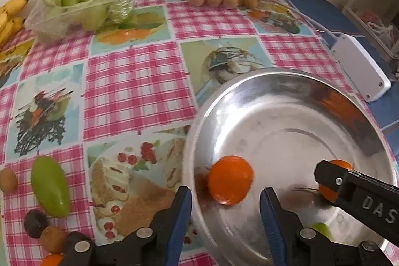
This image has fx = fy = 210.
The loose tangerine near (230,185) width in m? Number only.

0.035

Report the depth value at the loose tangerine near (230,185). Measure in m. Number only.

0.155

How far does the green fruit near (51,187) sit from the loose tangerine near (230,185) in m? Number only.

0.148

